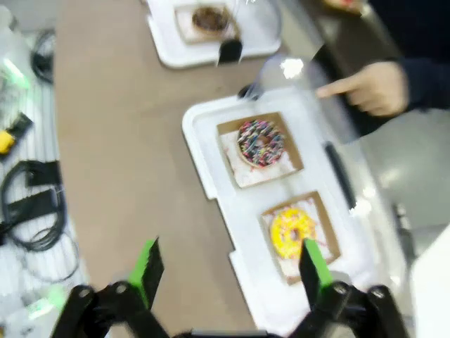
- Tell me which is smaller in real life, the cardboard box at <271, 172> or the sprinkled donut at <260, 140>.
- the sprinkled donut
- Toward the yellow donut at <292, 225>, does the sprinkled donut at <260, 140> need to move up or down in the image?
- down
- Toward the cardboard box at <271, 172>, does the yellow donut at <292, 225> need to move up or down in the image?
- up
